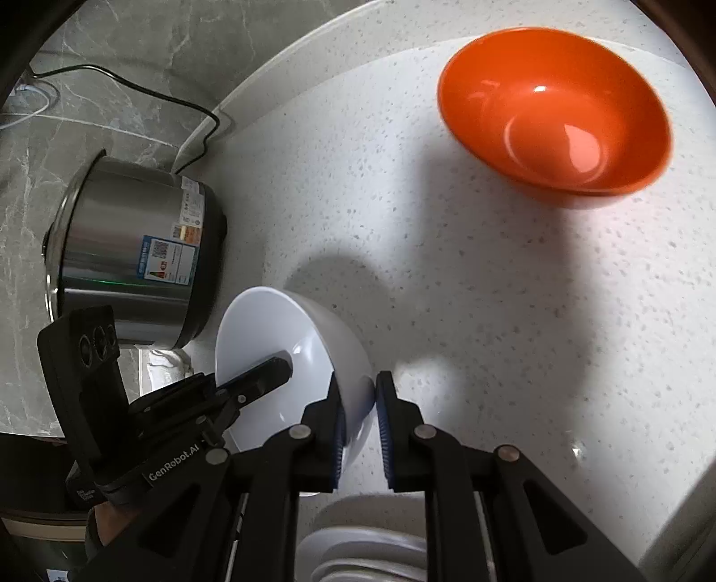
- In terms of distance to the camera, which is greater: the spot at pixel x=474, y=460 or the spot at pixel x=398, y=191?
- The spot at pixel x=398, y=191.
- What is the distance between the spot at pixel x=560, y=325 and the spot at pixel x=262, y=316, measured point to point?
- 0.164 meters.
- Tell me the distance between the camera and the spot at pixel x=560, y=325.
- 0.101 meters.
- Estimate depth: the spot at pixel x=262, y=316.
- 0.161 meters.
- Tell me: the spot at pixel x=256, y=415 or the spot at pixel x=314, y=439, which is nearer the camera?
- The spot at pixel x=314, y=439.
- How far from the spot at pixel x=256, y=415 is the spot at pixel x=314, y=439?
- 0.114 meters.
